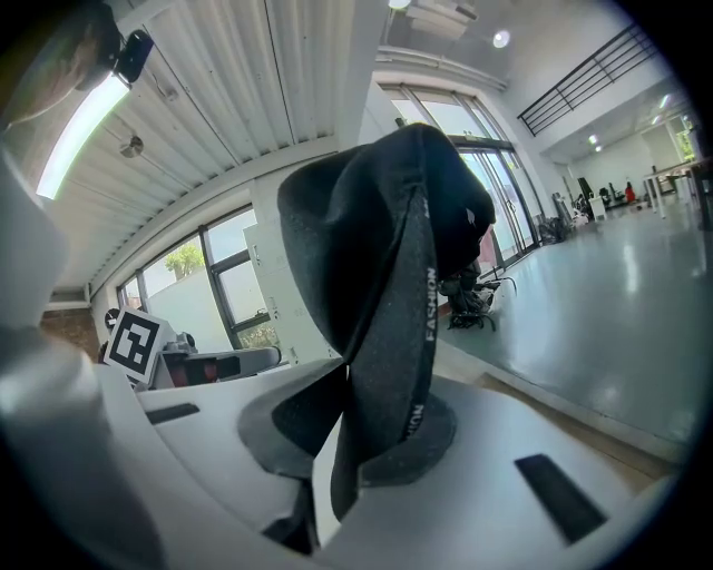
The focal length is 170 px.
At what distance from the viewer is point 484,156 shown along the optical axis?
8.089 ft

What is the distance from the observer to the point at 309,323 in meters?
1.313

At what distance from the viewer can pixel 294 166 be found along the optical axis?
1776 millimetres

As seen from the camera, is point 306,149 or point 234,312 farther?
point 234,312

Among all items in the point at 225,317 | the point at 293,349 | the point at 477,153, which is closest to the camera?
the point at 293,349

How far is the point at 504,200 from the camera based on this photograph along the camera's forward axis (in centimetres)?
250.9

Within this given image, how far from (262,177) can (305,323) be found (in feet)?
5.996

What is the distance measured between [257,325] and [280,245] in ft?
4.127

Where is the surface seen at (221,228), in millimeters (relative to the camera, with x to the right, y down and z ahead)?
(-1876, -739, 1947)

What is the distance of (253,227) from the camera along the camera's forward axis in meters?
1.271

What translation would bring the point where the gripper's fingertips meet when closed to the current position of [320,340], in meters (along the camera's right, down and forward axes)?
(-0.276, 0.429, 1.215)

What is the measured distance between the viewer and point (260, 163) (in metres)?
1.621

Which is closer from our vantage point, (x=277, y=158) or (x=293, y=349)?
(x=293, y=349)

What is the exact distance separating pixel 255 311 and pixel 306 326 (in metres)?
1.117

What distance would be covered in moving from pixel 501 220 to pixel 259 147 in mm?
4059

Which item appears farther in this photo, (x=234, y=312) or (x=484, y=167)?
(x=484, y=167)

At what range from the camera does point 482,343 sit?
1.110 m

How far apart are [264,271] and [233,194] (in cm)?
129.7

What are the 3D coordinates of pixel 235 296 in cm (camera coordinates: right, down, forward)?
(-157.8, 20.5, 195.7)

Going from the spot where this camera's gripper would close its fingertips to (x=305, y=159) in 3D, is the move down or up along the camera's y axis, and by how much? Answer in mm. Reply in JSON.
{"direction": "up", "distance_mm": 1539}

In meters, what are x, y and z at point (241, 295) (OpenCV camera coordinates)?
(-1.490, 0.188, 1.965)

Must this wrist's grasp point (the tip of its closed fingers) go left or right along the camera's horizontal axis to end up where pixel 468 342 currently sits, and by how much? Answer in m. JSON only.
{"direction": "right", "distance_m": 0.967}

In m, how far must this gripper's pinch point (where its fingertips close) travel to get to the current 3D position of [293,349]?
1.383

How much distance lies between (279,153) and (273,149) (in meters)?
0.080

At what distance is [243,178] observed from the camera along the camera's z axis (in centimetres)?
161.0

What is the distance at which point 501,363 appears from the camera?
2.706 feet

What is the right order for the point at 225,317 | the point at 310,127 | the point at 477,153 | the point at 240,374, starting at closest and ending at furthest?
the point at 240,374, the point at 310,127, the point at 225,317, the point at 477,153
